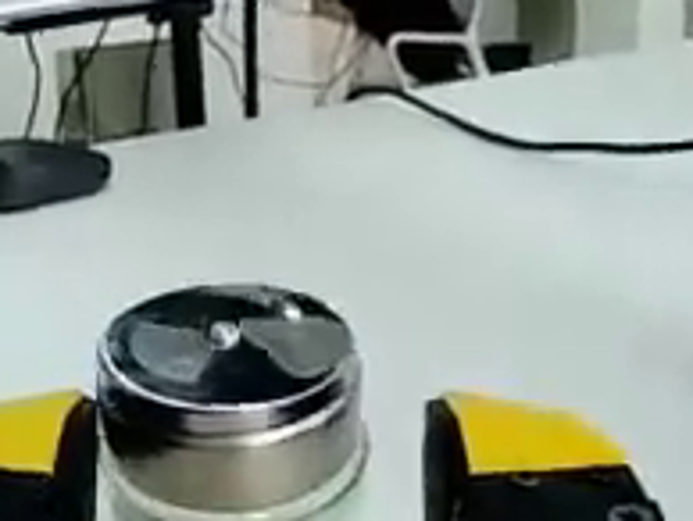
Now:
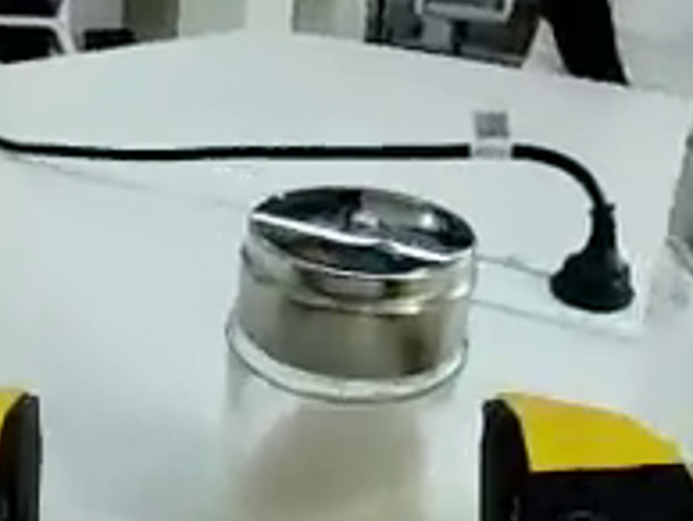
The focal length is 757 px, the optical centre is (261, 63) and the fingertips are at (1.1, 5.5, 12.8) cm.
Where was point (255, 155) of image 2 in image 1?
out of view
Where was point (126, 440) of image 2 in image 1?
[692, 347]
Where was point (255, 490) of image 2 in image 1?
out of view
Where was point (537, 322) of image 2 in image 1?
out of view
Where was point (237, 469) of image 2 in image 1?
out of view
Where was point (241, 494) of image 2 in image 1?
out of view
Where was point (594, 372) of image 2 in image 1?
out of view
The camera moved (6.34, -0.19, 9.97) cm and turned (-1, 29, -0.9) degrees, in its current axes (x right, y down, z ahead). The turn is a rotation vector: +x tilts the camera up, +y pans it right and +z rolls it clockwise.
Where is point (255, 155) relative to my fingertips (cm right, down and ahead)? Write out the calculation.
Same point in image 1: out of view, so can't triangulate
Depth ≈ 37.1 cm
Right of the camera = (x - centre x) × depth / focal length = (255 - 261) × 37.1 / 757 = -0.3 cm
Down from the camera = (y - centre y) × depth / focal length = (155 - 63) × 37.1 / 757 = 4.5 cm
From the fingertips = (right, down, depth) - fingertips = (-0.3, 4.5, 37.1) - (1.1, 5.5, 12.8) = (-1.4, -1.0, 24.3) cm
Would the fingertips close on that exact spot? no
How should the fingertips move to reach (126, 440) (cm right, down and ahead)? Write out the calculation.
Same point in image 1: (692, 347)
Lens distortion: too large to triangulate
Depth ≈ 19.3 cm
Right of the camera ≈ -3.8 cm
Down from the camera ≈ 10.7 cm
From the fingertips = (right, down, depth) - fingertips = (-3.8, 10.7, 19.3) - (1.1, 5.5, 12.8) = (-4.9, 5.2, 6.5) cm
Would the fingertips close on that exact spot? no
